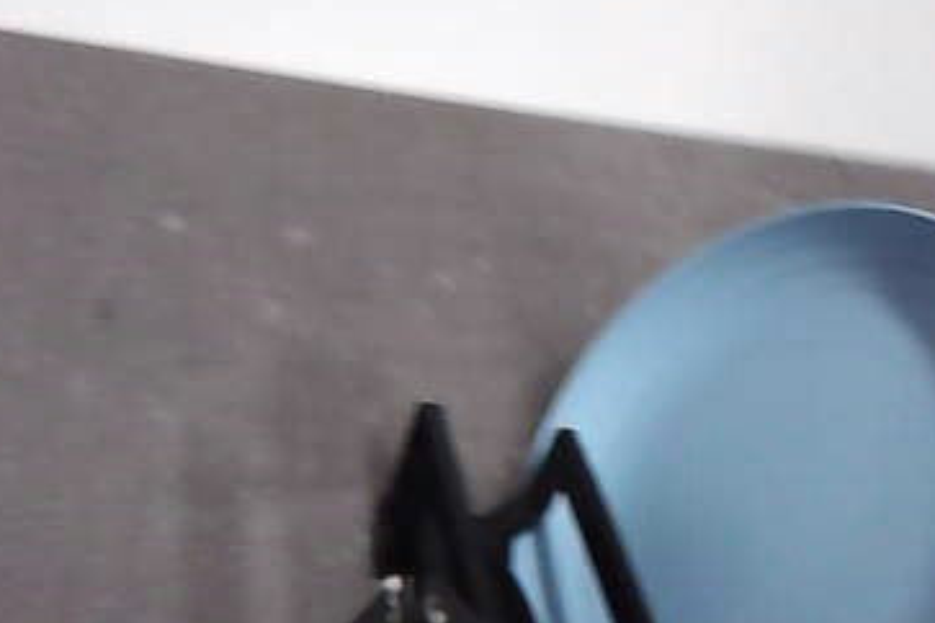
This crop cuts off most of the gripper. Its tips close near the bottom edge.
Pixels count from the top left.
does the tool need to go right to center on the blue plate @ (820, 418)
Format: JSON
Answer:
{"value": true}
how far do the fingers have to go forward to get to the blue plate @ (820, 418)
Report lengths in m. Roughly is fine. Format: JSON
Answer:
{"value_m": 0.25}
